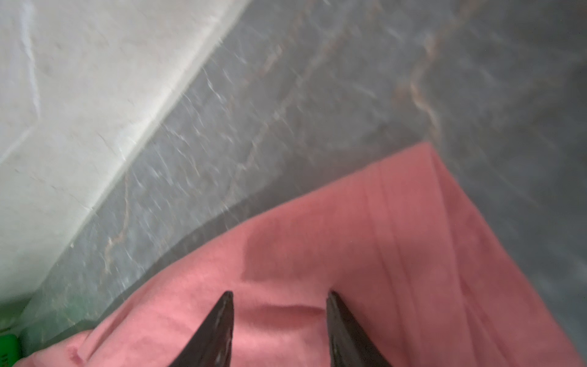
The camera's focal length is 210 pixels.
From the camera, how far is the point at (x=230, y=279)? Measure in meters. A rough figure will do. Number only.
0.12
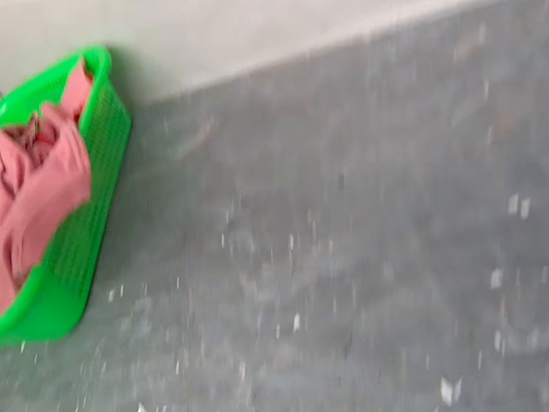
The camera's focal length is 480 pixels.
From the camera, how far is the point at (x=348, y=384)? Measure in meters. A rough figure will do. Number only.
0.34
